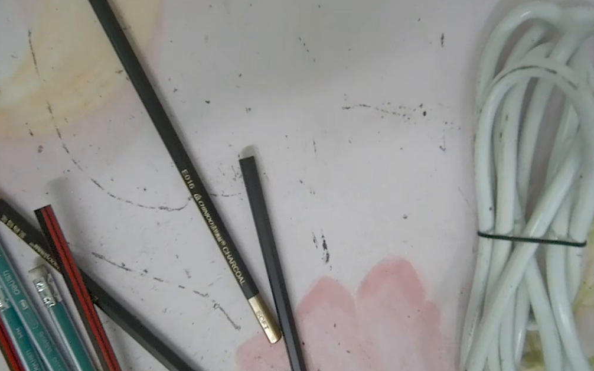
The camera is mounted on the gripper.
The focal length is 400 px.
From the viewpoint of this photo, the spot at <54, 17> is 0.187 meters away.
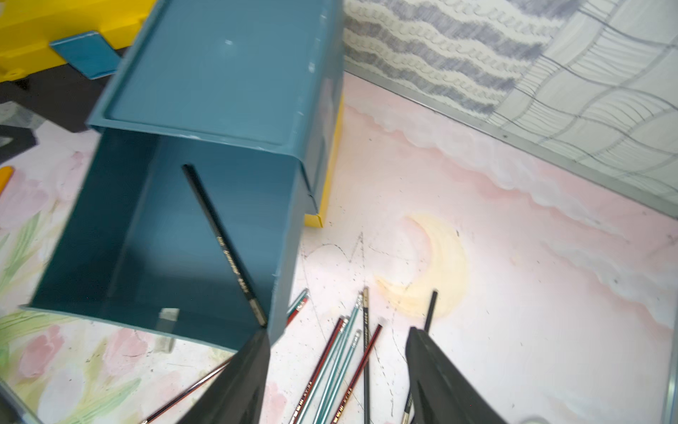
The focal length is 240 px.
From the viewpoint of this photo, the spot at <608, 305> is 0.359 meters away.
